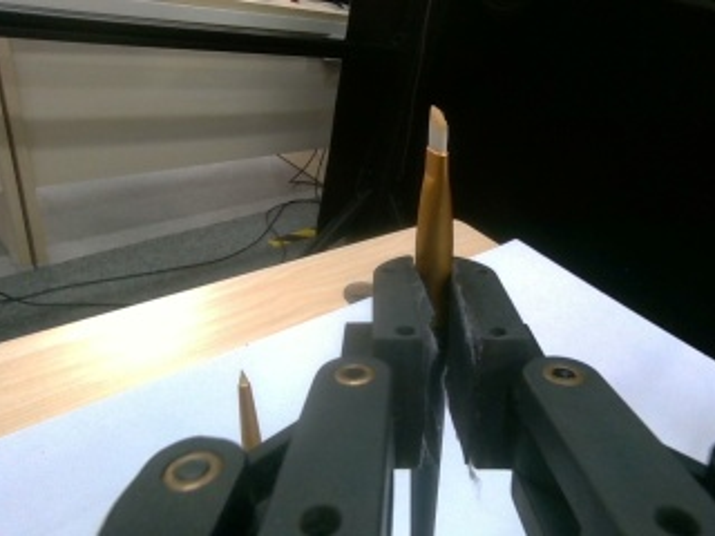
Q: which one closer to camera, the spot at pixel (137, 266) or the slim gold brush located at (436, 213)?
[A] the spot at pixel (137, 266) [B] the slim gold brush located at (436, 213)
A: [B] the slim gold brush located at (436, 213)
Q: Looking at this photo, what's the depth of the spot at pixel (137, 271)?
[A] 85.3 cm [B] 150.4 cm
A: [B] 150.4 cm
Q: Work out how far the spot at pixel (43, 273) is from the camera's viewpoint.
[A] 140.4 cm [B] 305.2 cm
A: [A] 140.4 cm
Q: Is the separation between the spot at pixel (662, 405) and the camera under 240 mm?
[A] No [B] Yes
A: [A] No
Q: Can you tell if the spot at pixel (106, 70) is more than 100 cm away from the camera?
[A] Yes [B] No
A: [A] Yes
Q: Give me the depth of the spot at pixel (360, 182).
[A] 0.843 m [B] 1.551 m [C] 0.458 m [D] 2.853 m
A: [B] 1.551 m
